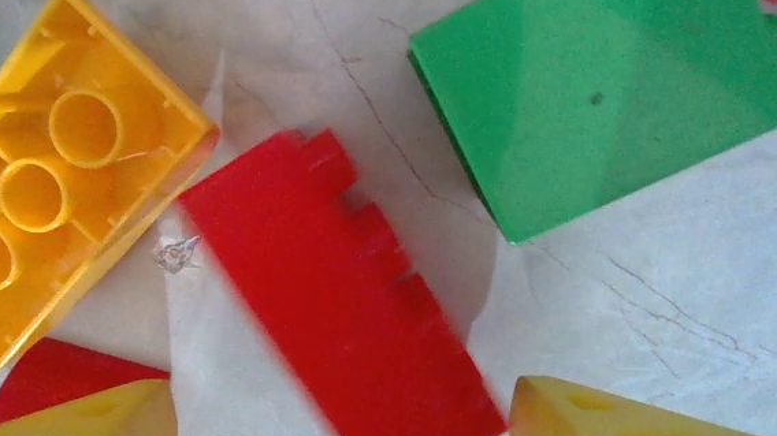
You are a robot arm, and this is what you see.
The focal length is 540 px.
**Which of the two, the upturned yellow brick at x=45, y=228 or the red brick at x=345, y=319, is closer to the gripper's fingertips right now?**
red brick

**is the green brick at x=598, y=52 right of your jaws? Answer yes or no.**
Yes.

**which way does the upturned yellow brick at x=45, y=228 move in the image to get to the green brick at x=598, y=52, up or down?**
up

